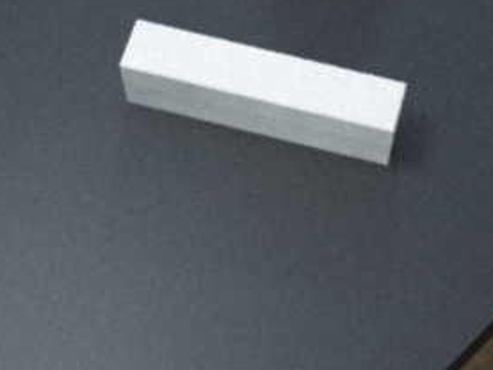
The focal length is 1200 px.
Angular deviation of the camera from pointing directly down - 25°
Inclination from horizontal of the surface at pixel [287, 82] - 0°
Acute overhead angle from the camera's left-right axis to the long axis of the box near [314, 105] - 16°
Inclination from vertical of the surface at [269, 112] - 0°
